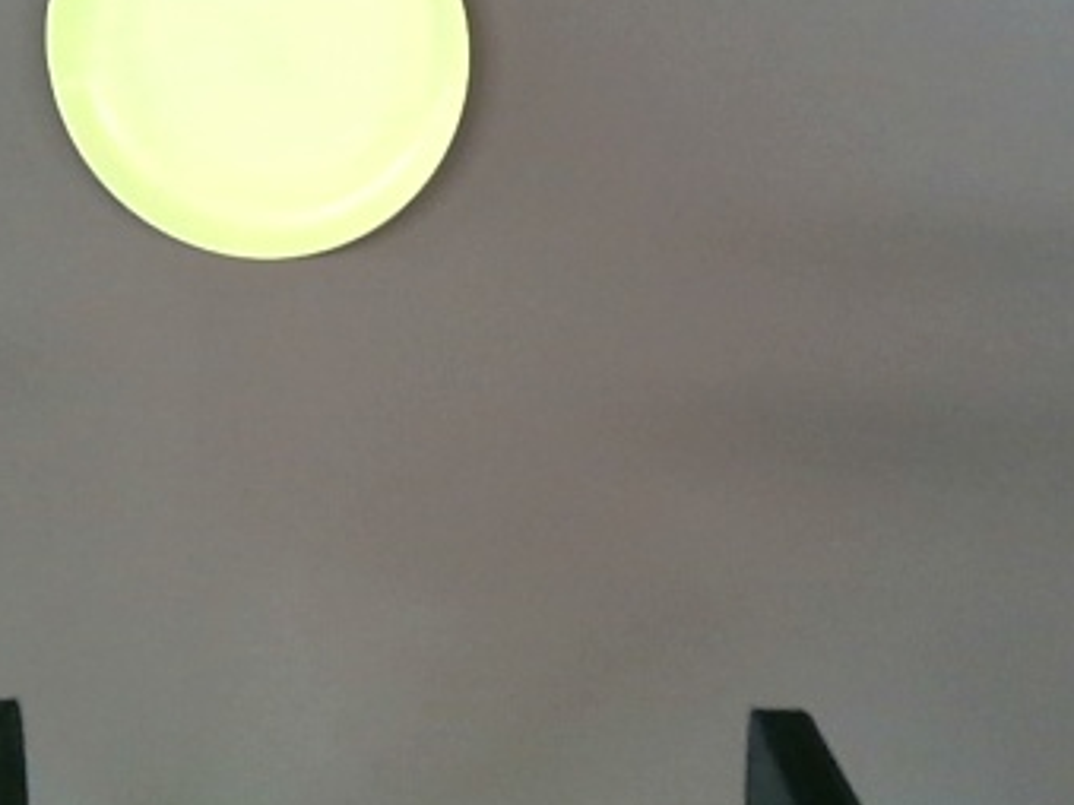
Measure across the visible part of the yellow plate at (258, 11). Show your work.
Physical span ≈ 18.3 cm
Edges: (49, 45), (467, 45)
Span in the image = 467 − 49 = 418 px
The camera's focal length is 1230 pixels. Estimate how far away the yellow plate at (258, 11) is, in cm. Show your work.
Distance = focal length × physical span ÷ span in the image = 1230 × 18.3 ÷ 418 = 53.8 cm
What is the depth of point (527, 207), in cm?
57.3
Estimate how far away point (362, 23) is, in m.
0.54
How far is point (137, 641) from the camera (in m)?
0.64
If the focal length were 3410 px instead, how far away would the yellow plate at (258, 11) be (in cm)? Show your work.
Distance = focal length × physical span ÷ span in the image = 3410 × 18.3 ÷ 418 = 149.3 cm
